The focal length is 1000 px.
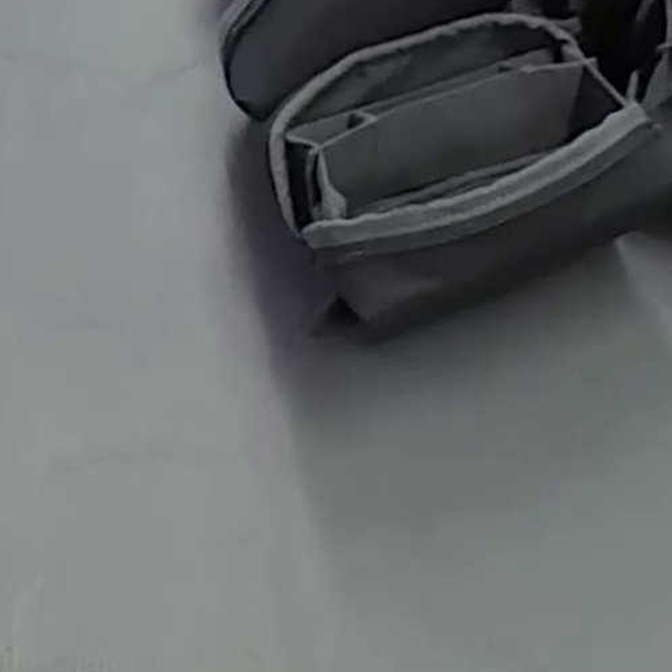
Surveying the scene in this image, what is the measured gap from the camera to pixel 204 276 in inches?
21.45

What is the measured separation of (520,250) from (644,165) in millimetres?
63

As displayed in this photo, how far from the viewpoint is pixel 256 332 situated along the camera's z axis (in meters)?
0.52

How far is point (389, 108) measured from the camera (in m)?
0.46

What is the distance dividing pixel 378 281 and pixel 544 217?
74 mm

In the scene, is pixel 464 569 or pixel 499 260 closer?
pixel 499 260

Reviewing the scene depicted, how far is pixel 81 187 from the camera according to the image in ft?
2.02

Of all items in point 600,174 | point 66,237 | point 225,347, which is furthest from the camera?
point 66,237

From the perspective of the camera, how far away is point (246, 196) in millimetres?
560

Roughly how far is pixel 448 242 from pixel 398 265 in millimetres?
22

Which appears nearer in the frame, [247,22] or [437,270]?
[437,270]

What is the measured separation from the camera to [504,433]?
0.53m

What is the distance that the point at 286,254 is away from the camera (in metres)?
0.54

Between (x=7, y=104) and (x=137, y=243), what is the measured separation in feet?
0.61

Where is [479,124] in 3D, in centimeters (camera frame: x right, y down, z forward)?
(6.8, -10.0, 46.5)

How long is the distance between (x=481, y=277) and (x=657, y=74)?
156 millimetres

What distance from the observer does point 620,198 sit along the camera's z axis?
41.4 cm

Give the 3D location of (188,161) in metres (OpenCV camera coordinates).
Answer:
(-0.085, -0.102, 0.587)

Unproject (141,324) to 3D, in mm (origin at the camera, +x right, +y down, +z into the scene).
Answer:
(-103, -7, 543)

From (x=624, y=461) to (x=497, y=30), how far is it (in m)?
0.23

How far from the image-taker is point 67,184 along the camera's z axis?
0.62 m

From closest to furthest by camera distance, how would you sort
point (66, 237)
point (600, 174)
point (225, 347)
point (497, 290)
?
1. point (600, 174)
2. point (497, 290)
3. point (225, 347)
4. point (66, 237)

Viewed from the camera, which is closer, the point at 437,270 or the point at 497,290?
the point at 437,270
